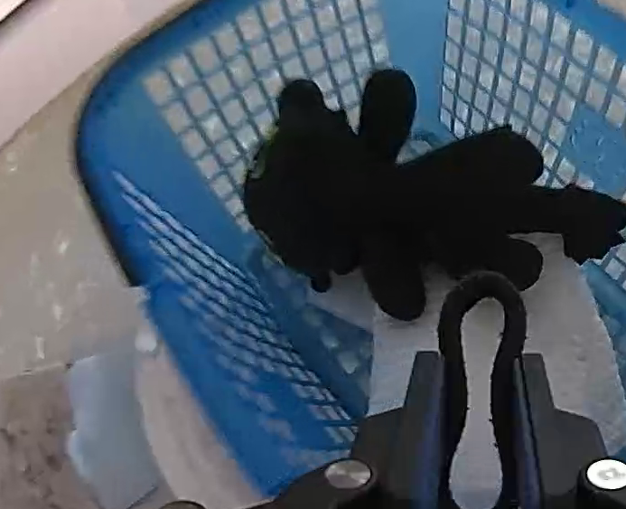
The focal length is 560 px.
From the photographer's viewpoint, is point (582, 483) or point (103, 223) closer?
point (582, 483)

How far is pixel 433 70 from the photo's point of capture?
0.265 metres

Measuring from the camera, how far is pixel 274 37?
21.9 centimetres

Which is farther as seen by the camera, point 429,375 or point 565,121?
point 565,121

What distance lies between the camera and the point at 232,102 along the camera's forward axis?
0.229 meters

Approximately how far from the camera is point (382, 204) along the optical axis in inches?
7.72

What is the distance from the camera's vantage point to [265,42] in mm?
218

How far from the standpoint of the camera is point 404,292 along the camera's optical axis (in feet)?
0.667

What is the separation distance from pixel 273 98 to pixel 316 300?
3.73 inches

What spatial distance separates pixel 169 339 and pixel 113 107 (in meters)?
0.094

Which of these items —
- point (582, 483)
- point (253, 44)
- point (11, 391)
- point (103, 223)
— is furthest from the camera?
point (11, 391)

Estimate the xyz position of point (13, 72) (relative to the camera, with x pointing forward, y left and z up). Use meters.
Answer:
(1.137, 0.750, 0.399)

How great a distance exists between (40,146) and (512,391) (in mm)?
392

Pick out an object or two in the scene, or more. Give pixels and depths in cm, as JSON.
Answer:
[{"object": "black plush toy", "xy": [414, 196], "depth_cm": 19.3}, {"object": "folded white cloth", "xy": [558, 305], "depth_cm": 19.8}, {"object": "pale blue cloth", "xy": [116, 422], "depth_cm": 27.9}, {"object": "grey cloth", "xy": [34, 449], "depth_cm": 28.4}]

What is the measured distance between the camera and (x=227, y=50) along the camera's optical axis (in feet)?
0.692

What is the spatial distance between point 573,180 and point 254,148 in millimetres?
144

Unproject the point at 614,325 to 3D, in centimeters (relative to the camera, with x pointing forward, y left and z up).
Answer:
(22.6, -13.7, -3.5)

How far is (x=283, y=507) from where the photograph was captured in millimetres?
76
